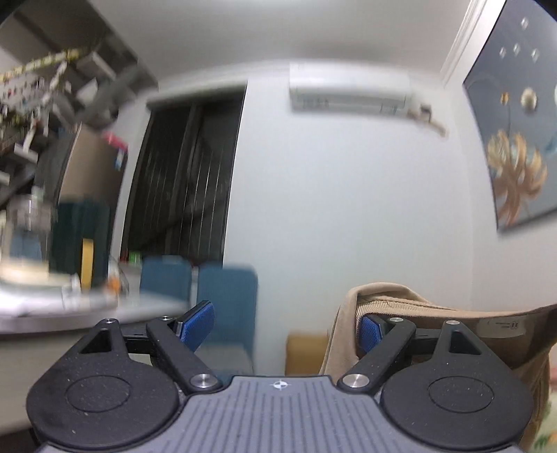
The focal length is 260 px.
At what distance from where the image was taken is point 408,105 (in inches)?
55.24

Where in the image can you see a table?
(52,303)

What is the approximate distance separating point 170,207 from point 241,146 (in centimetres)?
64.1

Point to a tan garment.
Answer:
[383,296]

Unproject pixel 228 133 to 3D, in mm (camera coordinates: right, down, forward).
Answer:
(-377, -775, 1706)

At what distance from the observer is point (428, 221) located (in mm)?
1347

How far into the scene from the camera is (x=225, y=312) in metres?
1.382

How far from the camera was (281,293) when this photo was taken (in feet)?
4.614

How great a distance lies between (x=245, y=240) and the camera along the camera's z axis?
1485 mm

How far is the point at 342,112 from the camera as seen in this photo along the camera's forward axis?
1526 mm

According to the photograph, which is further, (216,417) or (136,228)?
(136,228)

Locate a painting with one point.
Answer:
(515,139)

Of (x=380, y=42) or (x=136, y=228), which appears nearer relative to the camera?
(x=380, y=42)

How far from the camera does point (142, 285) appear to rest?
142.8 centimetres

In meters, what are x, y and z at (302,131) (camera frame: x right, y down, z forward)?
(0.128, -0.704, 1.537)

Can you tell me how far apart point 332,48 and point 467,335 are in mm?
1929

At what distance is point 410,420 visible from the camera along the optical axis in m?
0.042

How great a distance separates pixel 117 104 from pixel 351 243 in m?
2.228

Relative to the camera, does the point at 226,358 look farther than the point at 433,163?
No

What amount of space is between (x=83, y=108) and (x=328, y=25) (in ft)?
6.410
